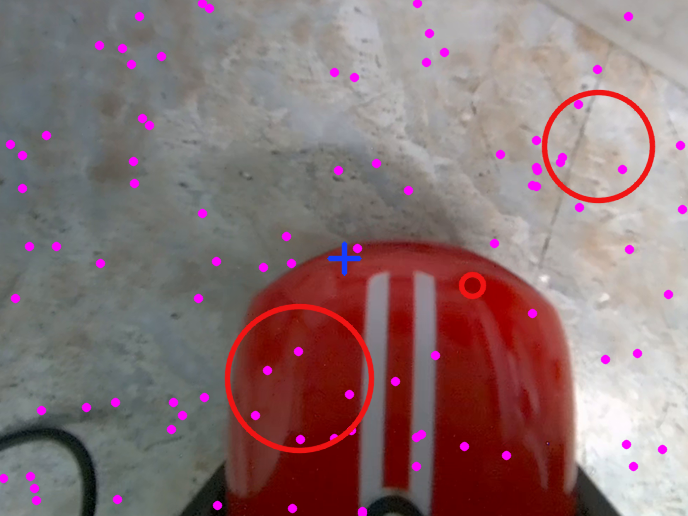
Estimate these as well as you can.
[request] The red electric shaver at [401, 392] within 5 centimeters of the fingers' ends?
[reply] Yes
